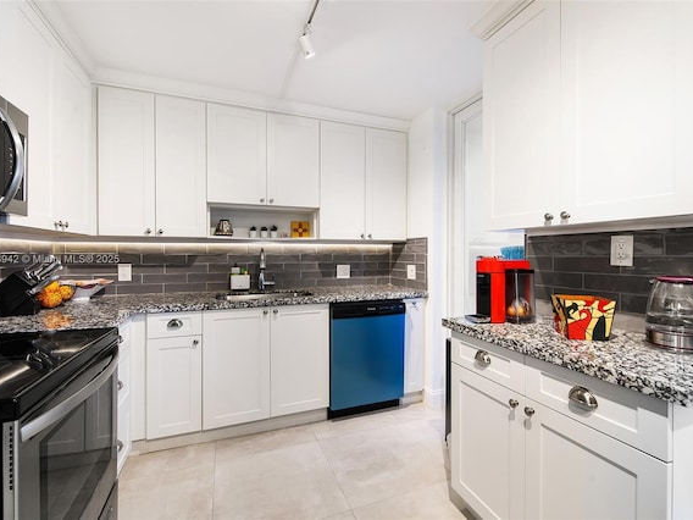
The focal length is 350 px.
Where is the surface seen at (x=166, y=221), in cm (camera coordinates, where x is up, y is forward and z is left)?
(28, 252, 128)

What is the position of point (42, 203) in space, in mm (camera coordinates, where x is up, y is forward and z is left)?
(283, 1770, 1517)

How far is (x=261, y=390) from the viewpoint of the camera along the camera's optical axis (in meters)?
2.47

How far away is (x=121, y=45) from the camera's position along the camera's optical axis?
6.77 feet

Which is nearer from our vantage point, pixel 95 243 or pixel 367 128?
pixel 95 243

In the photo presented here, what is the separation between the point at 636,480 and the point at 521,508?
509mm

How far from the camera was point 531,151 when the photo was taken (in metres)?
1.53

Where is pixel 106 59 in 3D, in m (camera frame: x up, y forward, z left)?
(1.25, 2.21, 1.50)

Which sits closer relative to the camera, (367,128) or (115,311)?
(115,311)

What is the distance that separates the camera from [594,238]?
159cm

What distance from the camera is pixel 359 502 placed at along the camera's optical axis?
70.2 inches

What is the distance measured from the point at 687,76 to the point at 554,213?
56 cm

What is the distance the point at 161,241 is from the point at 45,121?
42.8 inches

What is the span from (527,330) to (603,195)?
0.60 metres

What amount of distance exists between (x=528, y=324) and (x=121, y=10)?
2511 millimetres

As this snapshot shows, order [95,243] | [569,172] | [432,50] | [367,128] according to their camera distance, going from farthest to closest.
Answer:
[367,128]
[95,243]
[432,50]
[569,172]

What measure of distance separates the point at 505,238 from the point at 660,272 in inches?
42.8

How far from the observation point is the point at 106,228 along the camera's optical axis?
2384 mm

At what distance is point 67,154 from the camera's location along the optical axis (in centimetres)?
203

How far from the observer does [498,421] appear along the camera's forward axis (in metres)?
1.42

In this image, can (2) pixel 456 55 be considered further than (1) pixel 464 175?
No

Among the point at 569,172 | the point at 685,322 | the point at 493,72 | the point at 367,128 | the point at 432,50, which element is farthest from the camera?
the point at 367,128

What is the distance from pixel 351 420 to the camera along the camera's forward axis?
2.67m
